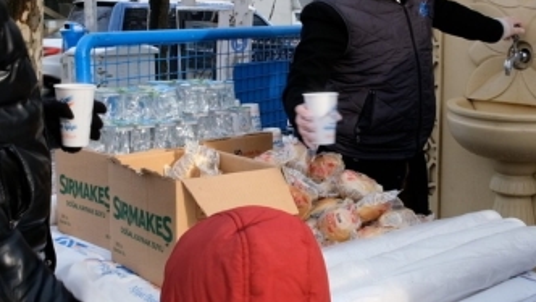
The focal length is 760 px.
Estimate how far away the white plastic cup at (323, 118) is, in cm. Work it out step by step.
Opposite edges: (319, 91), (323, 145)
Actual size ≈ 18.8 cm
Size in pixels = √((323 − 319)² + (145 − 91)²) = 54 px
Depth = focal length × actual size ÷ size in pixels = 760 × 18.8 ÷ 54 = 264.6 cm
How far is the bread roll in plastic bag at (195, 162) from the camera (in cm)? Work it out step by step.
Opposite edges: (164, 169), (219, 163)
Actual size ≈ 18.2 cm
Size in pixels = √((219 − 164)² + (169 − 163)²) = 55 px
Depth = focal length × actual size ÷ size in pixels = 760 × 18.2 ÷ 55 = 251.5 cm
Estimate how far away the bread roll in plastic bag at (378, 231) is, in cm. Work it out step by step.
Opposite edges: (356, 236), (395, 228)
Actual size ≈ 13.9 cm
Size in pixels = √((395 − 356)² + (236 − 228)²) = 40 px
Depth = focal length × actual size ÷ size in pixels = 760 × 13.9 ÷ 40 = 264.1 cm
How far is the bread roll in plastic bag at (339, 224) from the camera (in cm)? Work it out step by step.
Opposite edges: (316, 224), (361, 224)
Actual size ≈ 15.5 cm
Size in pixels = 361 − 316 = 45 px
Depth = focal length × actual size ÷ size in pixels = 760 × 15.5 ÷ 45 = 261.8 cm
